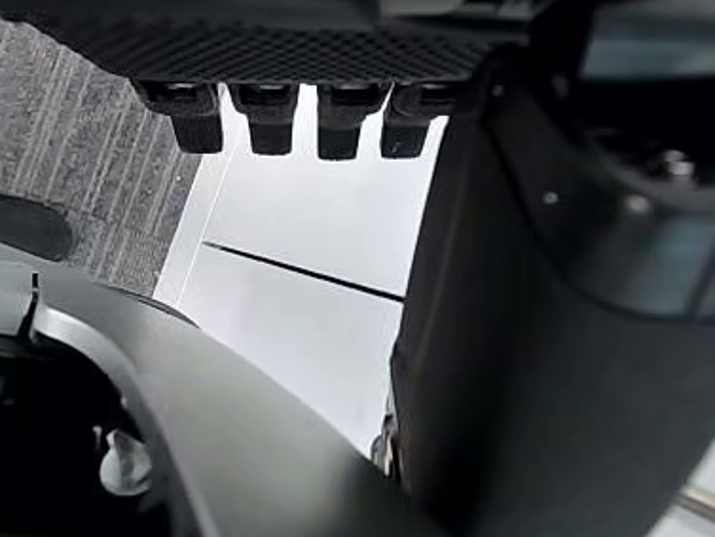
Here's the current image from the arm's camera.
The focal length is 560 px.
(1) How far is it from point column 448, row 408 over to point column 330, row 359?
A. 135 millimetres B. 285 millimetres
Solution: B
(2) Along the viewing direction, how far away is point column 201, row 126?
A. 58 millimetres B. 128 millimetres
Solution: B
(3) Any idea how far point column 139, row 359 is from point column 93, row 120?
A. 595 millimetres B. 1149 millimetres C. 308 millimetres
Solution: A
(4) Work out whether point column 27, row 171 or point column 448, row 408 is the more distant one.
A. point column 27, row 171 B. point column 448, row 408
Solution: A
